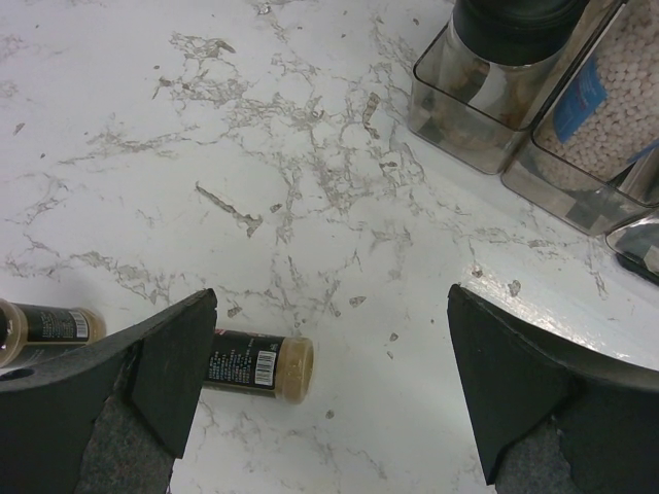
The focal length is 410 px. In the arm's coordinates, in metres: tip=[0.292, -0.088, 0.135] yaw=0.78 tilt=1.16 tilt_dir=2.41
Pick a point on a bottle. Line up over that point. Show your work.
Bottle: at (254, 364)
Going straight down, the gripper lands at: (360, 328)
Gap right in the image ≈ -0.059 m
Gap up in the image ≈ -0.022 m
Image right, in the arm's axes = (cos(yaw), sin(yaw)) = (cos(0.78), sin(0.78)) = (0.711, 0.703)
Image up, in the arm's axes = (-sin(yaw), cos(yaw)) = (-0.703, 0.711)
Move = gap right × image right + gap up × image up = -0.059 × (0.711, 0.703) + (-0.022) × (-0.703, 0.711) = (-0.026, -0.057) m
Target = tip + move = (0.292, -0.088) + (-0.026, -0.057) = (0.266, -0.145) m
Distance to move = √((-0.026)² + (-0.057)²) = 0.063 m
Lined up before moving (within 0.02 m)? 0.063 ≥ 0.02, so no
